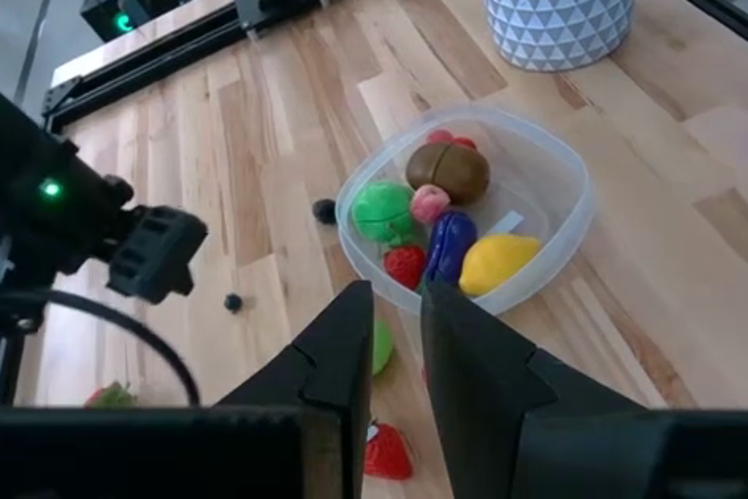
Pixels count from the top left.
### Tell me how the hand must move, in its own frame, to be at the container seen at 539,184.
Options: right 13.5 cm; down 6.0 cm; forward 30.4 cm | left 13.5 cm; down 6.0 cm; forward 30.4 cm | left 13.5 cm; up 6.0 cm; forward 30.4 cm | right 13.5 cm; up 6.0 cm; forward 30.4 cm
right 13.5 cm; down 6.0 cm; forward 30.4 cm

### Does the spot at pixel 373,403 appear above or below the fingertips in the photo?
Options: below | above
below

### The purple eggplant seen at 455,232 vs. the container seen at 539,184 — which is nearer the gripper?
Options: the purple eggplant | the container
the purple eggplant

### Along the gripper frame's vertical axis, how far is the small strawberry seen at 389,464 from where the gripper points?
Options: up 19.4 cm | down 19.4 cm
down 19.4 cm

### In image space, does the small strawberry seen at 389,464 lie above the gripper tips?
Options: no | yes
no

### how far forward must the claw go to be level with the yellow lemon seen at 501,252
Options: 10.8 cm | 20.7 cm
20.7 cm

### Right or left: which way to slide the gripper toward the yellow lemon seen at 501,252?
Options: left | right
right

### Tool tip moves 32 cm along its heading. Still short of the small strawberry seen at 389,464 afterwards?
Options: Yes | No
No

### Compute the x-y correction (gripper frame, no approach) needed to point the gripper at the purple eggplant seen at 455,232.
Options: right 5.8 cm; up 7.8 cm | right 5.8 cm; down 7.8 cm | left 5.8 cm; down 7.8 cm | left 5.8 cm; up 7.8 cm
right 5.8 cm; down 7.8 cm

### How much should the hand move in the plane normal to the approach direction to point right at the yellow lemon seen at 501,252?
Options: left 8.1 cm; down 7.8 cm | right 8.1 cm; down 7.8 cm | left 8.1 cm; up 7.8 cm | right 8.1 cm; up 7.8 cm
right 8.1 cm; down 7.8 cm

